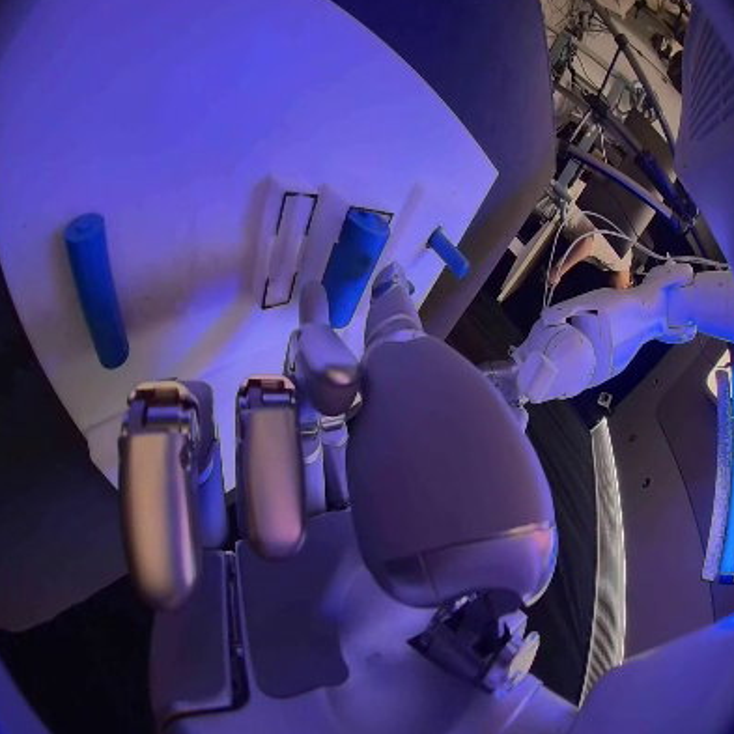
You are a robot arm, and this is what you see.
If I'm looking through this camera, how far away is the surface at (458, 141)? Round it.
Answer: approx. 16 centimeters
Need the camera-distance difference: the surface at (564, 447) minus the surface at (273, 254). Round it.
Answer: approx. 158 centimeters
distance from camera to the long blue block near (353, 264)? Round it.
Answer: approx. 13 centimeters
Estimate the camera's range to the surface at (563, 361). Round it.
Answer: approx. 29 centimeters
How far is the surface at (365, 198) from me, looking through this camera? Round it.
Answer: approx. 14 centimeters
How much distance lies between the surface at (365, 198) and the long blue block near (353, 264), point to point? Round it.
Answer: approx. 4 centimeters
Which one's nearer, the surface at (535, 182) or the surface at (325, 105)?
Answer: the surface at (325, 105)
